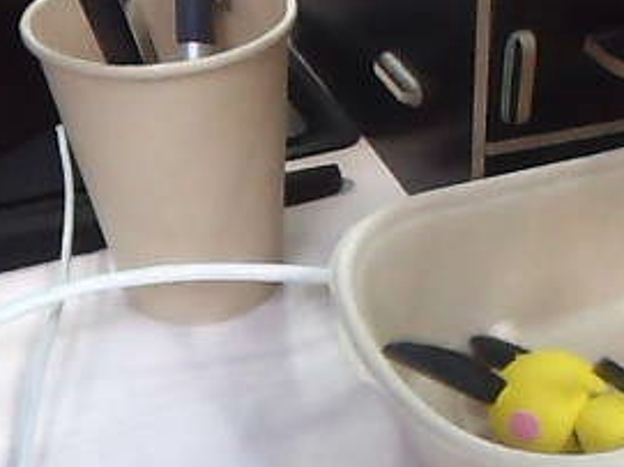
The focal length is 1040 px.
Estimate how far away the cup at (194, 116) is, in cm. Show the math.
Physical size ≈ 6.1 cm
Opposite edges: (61, 116), (284, 116)
Size in pixels = 284 − 61 = 223 px
Depth = focal length × physical size ÷ size in pixels = 1040 × 6.1 ÷ 223 = 28.4 cm
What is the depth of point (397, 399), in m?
0.23
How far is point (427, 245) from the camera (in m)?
0.29
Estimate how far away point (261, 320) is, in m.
0.33
